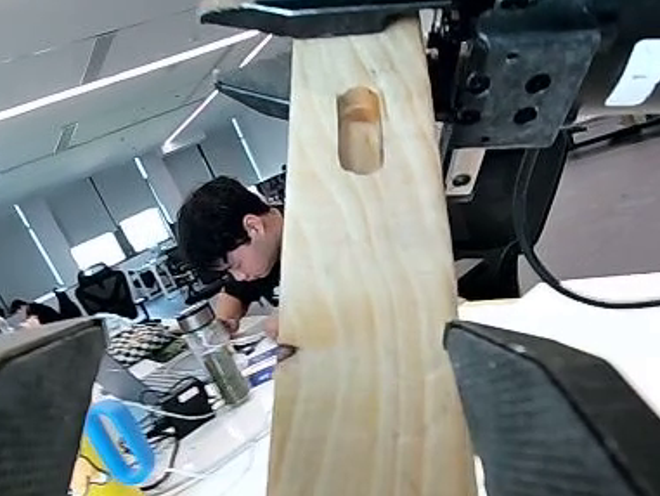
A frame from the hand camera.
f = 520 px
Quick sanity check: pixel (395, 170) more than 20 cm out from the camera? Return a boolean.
false
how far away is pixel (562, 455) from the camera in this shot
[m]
0.065 m
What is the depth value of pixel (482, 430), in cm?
8.6 cm
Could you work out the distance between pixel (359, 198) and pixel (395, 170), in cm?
1.3 cm
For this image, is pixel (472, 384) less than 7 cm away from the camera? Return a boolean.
false
